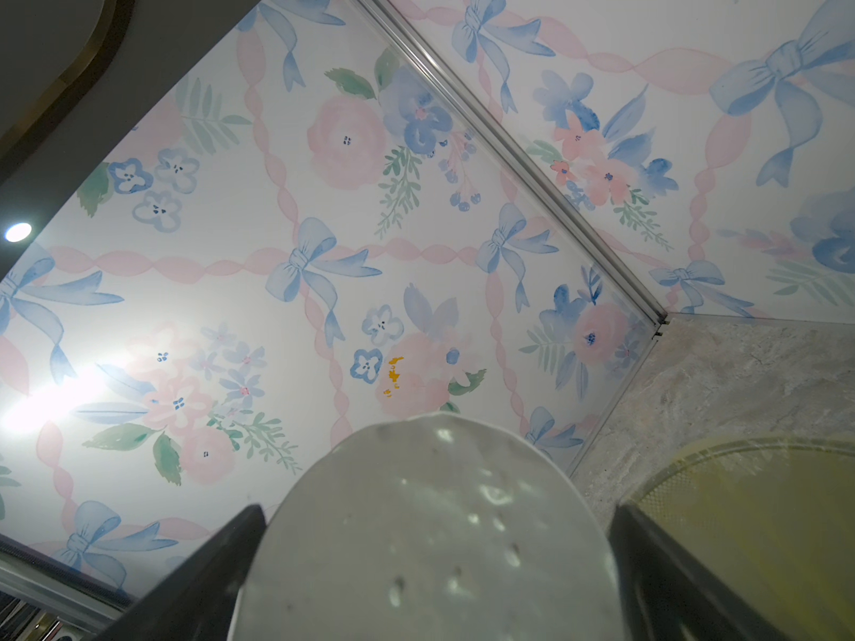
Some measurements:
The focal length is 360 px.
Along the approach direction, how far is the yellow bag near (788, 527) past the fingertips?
Close to 10.6 centimetres.
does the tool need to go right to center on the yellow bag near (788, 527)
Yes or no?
Yes
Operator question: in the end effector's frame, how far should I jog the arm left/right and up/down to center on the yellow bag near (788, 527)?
Move the gripper 24.1 centimetres to the right and 14.8 centimetres down.
